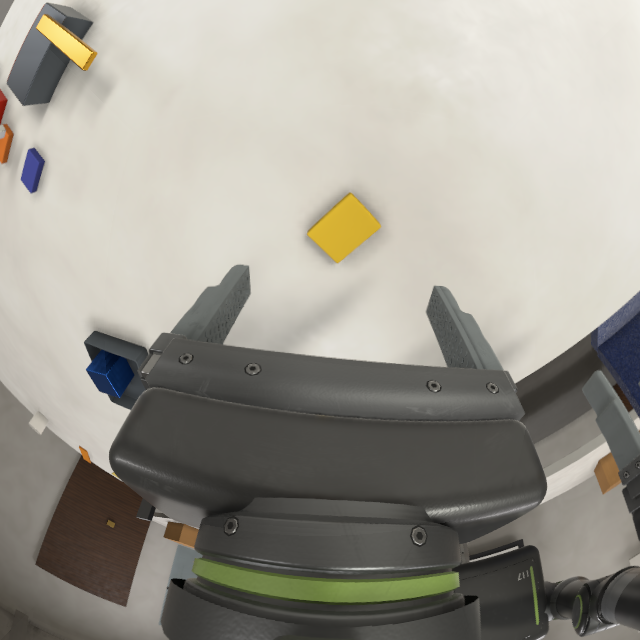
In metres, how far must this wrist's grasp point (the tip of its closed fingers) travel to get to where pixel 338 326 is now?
0.180

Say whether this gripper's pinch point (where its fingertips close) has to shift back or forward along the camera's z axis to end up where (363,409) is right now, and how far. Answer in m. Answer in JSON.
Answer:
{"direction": "back", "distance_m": 0.098}

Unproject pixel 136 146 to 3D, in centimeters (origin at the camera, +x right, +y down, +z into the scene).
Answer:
(-20.5, -19.4, 21.5)

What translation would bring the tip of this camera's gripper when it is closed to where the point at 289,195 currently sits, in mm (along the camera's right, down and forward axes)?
(-43, -104, 89)

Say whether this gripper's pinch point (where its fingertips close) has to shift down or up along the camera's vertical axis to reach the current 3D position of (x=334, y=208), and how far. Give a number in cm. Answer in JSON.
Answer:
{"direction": "up", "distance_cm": 8.6}

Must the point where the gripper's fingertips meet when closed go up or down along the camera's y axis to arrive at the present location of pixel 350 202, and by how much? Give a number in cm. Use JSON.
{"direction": "up", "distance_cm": 9.0}

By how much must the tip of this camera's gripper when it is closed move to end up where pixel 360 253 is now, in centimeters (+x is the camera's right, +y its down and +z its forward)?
(3.0, -5.1, 12.0)

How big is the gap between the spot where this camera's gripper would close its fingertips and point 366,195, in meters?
0.136

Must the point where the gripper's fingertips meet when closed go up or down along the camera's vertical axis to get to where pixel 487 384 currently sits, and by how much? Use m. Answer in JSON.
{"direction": "down", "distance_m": 0.039}

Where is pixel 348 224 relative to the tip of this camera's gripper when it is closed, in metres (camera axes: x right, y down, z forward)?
(0.015, -0.072, 0.089)

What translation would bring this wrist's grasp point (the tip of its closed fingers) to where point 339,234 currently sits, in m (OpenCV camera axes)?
(0.006, -0.064, 0.096)

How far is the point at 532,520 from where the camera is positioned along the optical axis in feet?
4.806

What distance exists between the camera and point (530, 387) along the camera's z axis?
1478 millimetres

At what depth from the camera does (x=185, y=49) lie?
155 millimetres

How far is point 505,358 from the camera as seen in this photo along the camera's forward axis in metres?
0.353

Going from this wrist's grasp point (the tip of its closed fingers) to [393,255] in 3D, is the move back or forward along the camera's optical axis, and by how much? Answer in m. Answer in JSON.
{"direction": "forward", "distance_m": 0.118}

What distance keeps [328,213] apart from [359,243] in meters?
0.043

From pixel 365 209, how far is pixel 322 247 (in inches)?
2.25

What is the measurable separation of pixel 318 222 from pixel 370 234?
5.2cm

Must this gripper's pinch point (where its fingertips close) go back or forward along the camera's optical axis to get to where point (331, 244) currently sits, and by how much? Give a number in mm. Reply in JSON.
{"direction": "forward", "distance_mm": 102}
